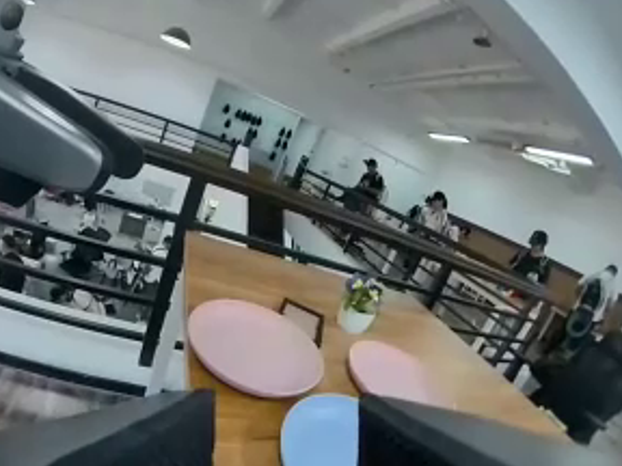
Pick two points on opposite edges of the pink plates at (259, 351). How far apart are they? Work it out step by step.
Actual span ≈ 24.4 cm
Opposite edges: (188, 316), (319, 382)
Apparent span = sqrt((319 - 188)^2 + (382 - 316)^2) = 147 px
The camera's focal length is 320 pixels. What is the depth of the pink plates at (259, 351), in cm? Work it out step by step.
Distance from the camera = focal length * actual span / apparent span = 320 * 24.4 / 147 = 53.1 cm
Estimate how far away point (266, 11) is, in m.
4.743
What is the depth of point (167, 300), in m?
1.182
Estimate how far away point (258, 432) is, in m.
0.398
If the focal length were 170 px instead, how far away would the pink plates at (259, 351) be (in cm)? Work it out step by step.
Distance from the camera = focal length * actual span / apparent span = 170 * 24.4 / 147 = 28.2 cm
